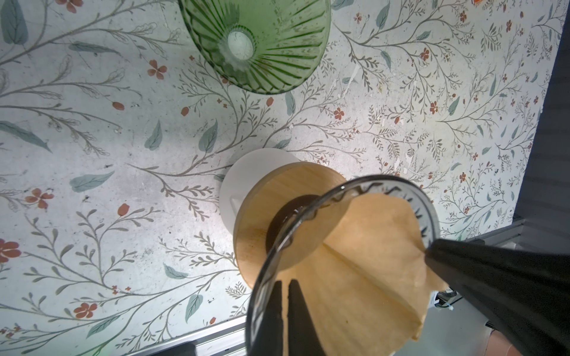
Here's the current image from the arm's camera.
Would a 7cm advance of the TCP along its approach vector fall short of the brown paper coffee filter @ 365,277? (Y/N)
N.

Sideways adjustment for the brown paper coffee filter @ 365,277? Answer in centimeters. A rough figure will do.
5cm to the right.

